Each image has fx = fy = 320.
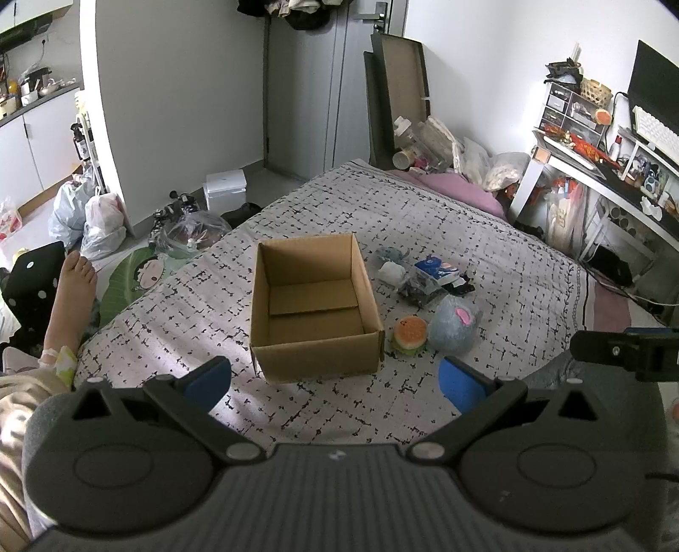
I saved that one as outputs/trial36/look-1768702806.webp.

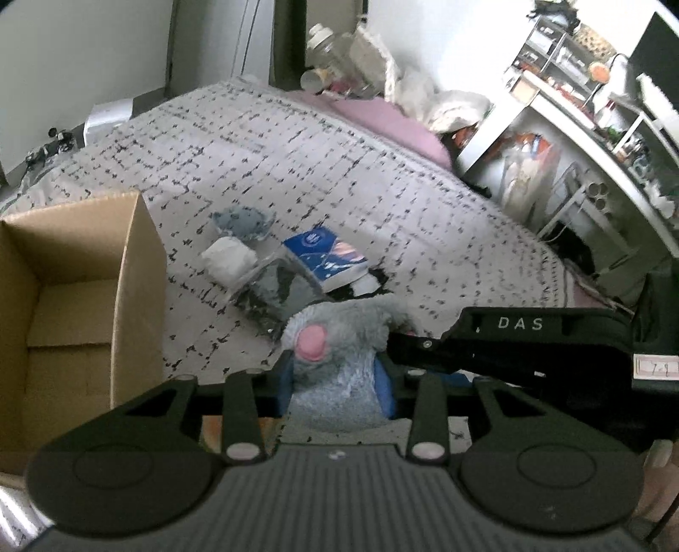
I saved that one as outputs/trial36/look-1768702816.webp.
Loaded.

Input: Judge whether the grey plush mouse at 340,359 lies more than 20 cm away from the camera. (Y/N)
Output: N
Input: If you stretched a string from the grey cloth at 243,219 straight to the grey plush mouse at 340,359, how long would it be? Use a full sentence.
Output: The Euclidean distance from the grey cloth at 243,219 to the grey plush mouse at 340,359 measures 21.1 cm.
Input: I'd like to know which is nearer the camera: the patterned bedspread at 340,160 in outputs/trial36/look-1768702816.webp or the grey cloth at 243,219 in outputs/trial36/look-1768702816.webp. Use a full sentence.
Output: Weighing the patterned bedspread at 340,160 in outputs/trial36/look-1768702816.webp against the grey cloth at 243,219 in outputs/trial36/look-1768702816.webp for camera distance, the nearer is the grey cloth.
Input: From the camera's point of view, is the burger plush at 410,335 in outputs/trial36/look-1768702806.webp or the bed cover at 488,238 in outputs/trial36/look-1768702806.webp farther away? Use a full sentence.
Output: In terms of distance to the camera, between the bed cover at 488,238 in outputs/trial36/look-1768702806.webp and the burger plush at 410,335 in outputs/trial36/look-1768702806.webp the larger belongs to the bed cover.
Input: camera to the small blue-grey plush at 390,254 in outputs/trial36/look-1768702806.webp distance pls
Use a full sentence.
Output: The distance from the camera to the small blue-grey plush at 390,254 in outputs/trial36/look-1768702806.webp is 58.2 cm.
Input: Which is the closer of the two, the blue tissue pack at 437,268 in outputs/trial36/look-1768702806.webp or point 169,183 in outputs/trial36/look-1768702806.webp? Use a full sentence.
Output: In the comparison between the blue tissue pack at 437,268 in outputs/trial36/look-1768702806.webp and point 169,183 in outputs/trial36/look-1768702806.webp, the closer to the camera is the blue tissue pack at 437,268 in outputs/trial36/look-1768702806.webp.
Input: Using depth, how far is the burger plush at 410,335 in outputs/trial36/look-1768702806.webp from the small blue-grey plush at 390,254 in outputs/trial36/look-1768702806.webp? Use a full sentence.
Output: In the real scene, the burger plush at 410,335 in outputs/trial36/look-1768702806.webp and the small blue-grey plush at 390,254 in outputs/trial36/look-1768702806.webp are separated by 19.6 cm, point to point.
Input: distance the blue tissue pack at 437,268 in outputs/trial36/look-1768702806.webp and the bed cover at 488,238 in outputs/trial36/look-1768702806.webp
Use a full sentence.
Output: The distance from the blue tissue pack at 437,268 in outputs/trial36/look-1768702806.webp to the bed cover at 488,238 in outputs/trial36/look-1768702806.webp is 22.2 cm.
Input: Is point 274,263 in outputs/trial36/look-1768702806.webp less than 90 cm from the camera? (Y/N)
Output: Y
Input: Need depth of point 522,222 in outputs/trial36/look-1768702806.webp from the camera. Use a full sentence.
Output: Along the camera's viewing axis, point 522,222 in outputs/trial36/look-1768702806.webp is 111.1 cm out.
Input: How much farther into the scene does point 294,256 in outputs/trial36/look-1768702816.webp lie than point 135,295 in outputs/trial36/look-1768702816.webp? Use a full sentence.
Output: With point 135,295 in outputs/trial36/look-1768702816.webp set to zero depth, point 294,256 in outputs/trial36/look-1768702816.webp sits at 12.6 cm.
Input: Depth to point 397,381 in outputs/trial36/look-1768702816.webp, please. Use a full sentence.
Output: The depth of point 397,381 in outputs/trial36/look-1768702816.webp is 10.0 cm.
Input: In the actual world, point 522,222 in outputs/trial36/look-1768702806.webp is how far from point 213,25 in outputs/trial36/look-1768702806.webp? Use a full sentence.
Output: From point 522,222 in outputs/trial36/look-1768702806.webp to point 213,25 in outputs/trial36/look-1768702806.webp it is 161.5 cm.
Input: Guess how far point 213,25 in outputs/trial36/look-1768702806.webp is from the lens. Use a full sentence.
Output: Point 213,25 in outputs/trial36/look-1768702806.webp is at a depth of 99.4 cm.
